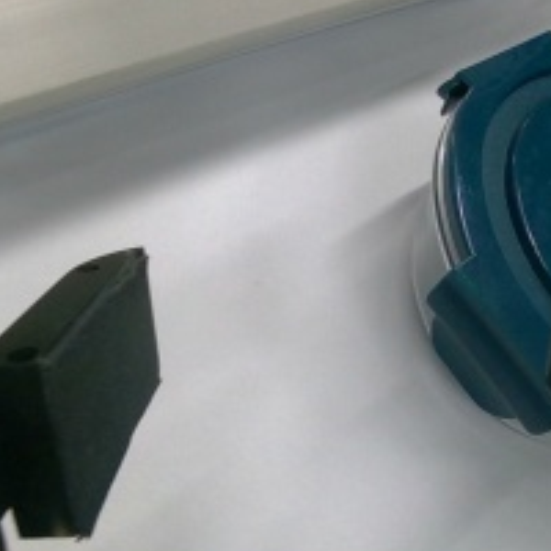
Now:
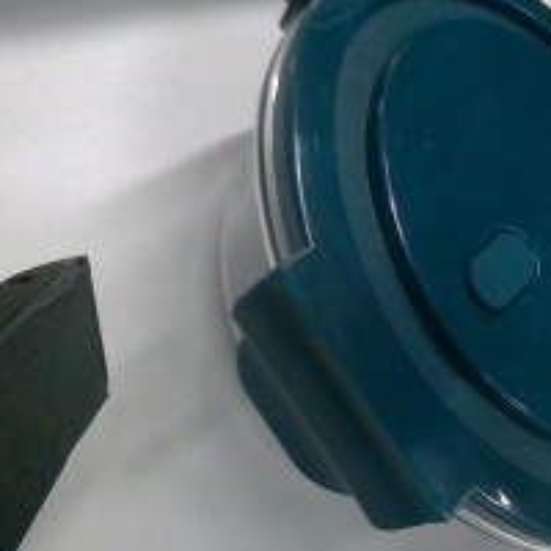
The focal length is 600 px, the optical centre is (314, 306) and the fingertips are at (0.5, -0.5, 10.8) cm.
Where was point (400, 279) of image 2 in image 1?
[534, 271]
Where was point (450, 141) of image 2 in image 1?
out of view
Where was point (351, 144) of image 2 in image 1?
[494, 188]
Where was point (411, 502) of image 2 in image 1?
out of view
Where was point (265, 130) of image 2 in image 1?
[438, 182]
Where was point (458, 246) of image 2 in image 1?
out of view
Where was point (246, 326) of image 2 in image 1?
[436, 308]
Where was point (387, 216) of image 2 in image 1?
[523, 232]
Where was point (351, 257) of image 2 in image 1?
[499, 260]
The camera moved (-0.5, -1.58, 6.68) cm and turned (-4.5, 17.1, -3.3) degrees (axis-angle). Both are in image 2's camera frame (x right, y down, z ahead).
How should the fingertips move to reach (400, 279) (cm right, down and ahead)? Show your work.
Match in image 1: (534, 271)
Lens distortion: small
Without the rotation = (534, 271) rotated by (4.5, -17.1, 3.3) degrees = (349, 234)
Shift in x = 349 - 400 = -51 px
Pixels from centre = 349 - 314 = 35 px
Depth = (focal length × move right - pixels from centre × move ahead) / shift = (600 × (-0.5) - 35 × 6.68) / (-51) = (-300 - 233.8) / (-51) = -533.8 / (-51) = 10.5 cm
Right of the camera = (x - centre x) × depth / focal length = (400 - 314) × 10.5 / 600 = 1.5 cm
Down from the camera = (y - centre y) × depth / focal length = (279 - 306) × 10.5 / 600 = -0.5 cm
Offset = (right, down, depth) - fingertips = (1.5, -0.5, 10.5) - (0.5, -0.5, 10.8) = (1.0, 0.0, -0.3) cm
Between the fingers? yes
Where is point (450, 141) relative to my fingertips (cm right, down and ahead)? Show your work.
Match in image 1: out of view, so can't triangulate
Depth by eye ≈ 12.7 cm
Right of the camera = (x - centre x) × depth / focal length = (450 - 314) × 12.7 / 600 = 2.9 cm
Down from the camera = (y - centre y) × depth / focal length = (141 - 306) × 12.7 / 600 = -3.5 cm
Offset = (right, down, depth) - fingertips = (2.9, -3.5, 12.7) - (0.5, -0.5, 10.8) = (2.4, -3.0, 1.9) cm
Between the fingers? no
